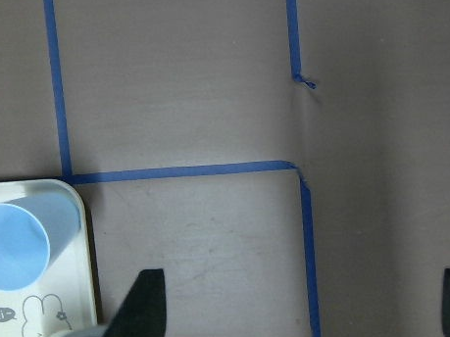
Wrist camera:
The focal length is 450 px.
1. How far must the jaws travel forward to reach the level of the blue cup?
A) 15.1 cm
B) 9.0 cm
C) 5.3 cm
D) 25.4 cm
D
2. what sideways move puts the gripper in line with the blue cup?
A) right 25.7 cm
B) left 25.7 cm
B
